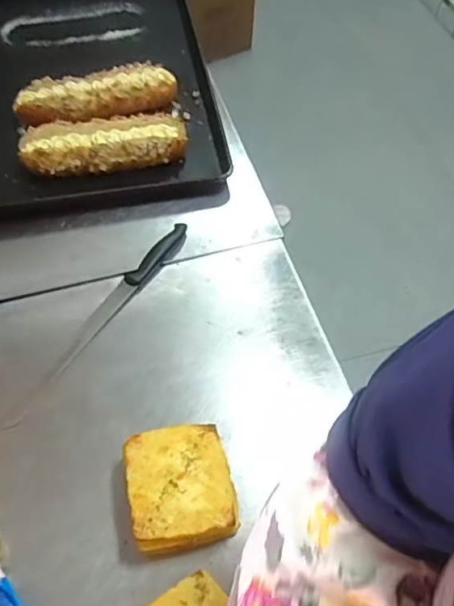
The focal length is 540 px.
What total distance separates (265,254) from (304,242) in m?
1.17

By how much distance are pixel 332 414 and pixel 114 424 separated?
0.28 m

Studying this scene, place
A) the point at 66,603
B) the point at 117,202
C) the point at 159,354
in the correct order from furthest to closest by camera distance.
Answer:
the point at 117,202, the point at 159,354, the point at 66,603

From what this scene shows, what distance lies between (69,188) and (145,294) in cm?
22.6

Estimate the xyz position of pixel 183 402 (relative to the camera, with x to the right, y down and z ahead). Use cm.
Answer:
(-5.7, 13.0, 69.3)

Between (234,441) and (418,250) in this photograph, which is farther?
(418,250)

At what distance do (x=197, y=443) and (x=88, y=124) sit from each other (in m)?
0.56

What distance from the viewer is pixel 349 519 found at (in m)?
0.27

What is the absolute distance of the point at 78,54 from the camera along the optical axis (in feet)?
3.43

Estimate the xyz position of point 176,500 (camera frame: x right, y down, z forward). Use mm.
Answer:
(-53, 207, 549)

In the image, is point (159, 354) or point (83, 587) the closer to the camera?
point (83, 587)

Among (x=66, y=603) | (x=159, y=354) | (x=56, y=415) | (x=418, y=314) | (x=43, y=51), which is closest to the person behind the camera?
(x=66, y=603)

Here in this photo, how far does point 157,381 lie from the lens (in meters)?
0.71

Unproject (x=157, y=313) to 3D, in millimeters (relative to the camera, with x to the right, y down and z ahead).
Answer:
(-99, 16, 757)

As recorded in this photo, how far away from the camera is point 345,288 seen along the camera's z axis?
1.91 metres

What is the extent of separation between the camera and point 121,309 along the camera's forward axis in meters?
0.76

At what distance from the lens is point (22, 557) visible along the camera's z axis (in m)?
0.57

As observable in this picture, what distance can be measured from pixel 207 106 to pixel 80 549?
73.6 centimetres

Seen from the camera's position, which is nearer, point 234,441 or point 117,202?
point 234,441

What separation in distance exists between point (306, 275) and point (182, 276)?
3.806ft

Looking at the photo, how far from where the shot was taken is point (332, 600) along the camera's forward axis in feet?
0.84

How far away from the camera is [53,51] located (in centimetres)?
103.3

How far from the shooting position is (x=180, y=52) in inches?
41.49
